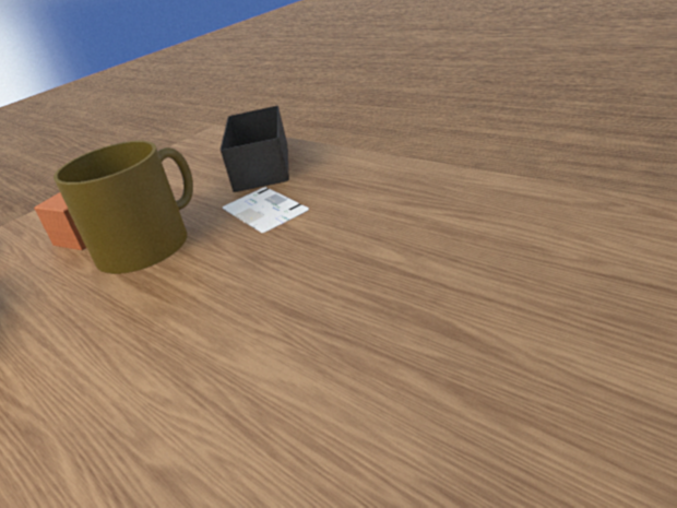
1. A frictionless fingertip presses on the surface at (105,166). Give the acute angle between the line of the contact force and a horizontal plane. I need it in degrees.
0°
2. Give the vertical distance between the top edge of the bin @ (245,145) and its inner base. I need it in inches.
1.9 inches
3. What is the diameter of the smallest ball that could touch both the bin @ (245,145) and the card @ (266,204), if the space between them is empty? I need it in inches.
0.2 inches
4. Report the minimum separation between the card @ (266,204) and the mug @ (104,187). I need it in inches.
1.3 inches
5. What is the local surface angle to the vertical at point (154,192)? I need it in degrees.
0°
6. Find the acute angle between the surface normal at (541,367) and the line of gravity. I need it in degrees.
0°
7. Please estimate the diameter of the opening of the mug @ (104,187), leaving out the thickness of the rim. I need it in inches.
3.3 inches
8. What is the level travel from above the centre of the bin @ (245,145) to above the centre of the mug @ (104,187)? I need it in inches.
7.2 inches
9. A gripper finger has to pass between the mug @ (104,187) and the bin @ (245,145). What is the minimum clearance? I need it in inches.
1.8 inches
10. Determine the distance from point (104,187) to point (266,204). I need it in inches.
6.4 inches
